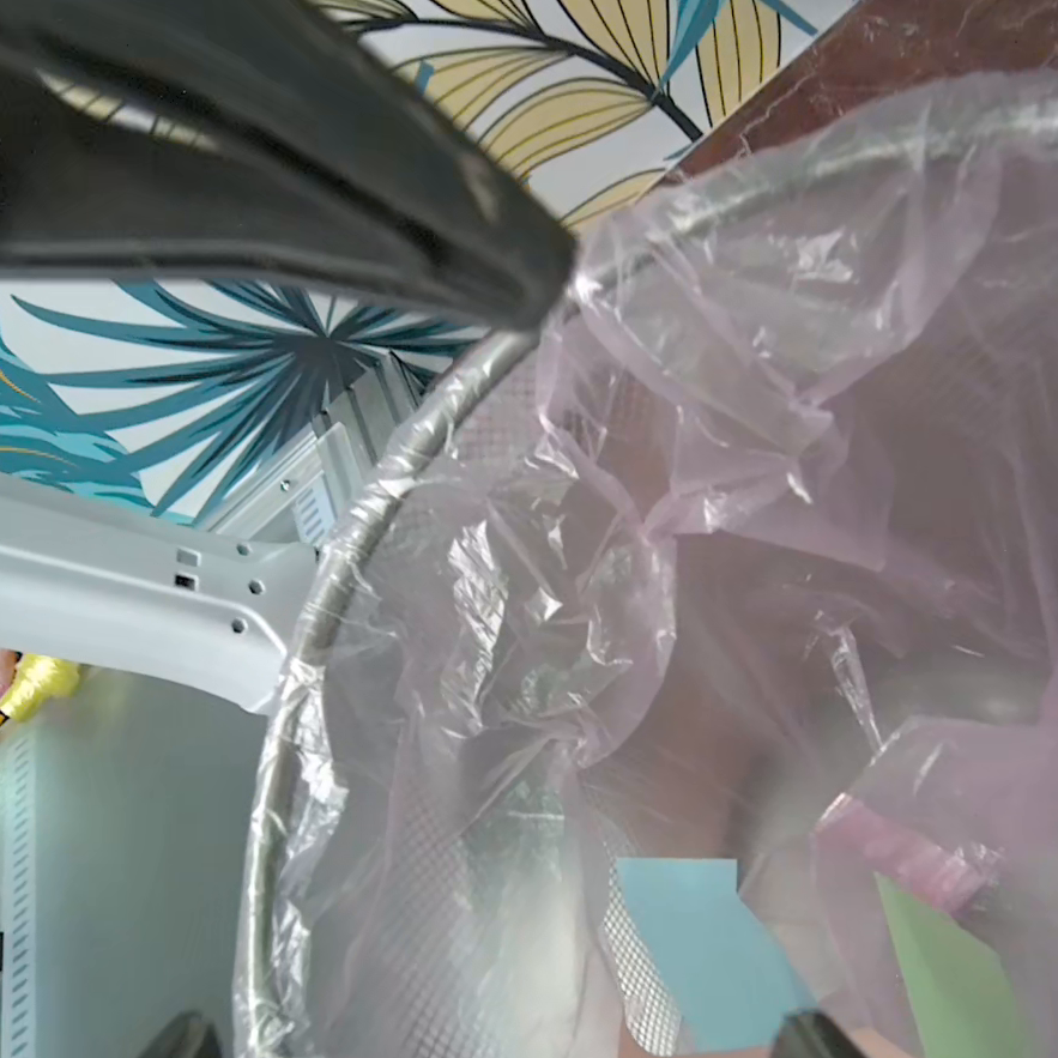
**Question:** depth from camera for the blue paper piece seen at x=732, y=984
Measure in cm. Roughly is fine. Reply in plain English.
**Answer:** Somewhere near 27 cm.

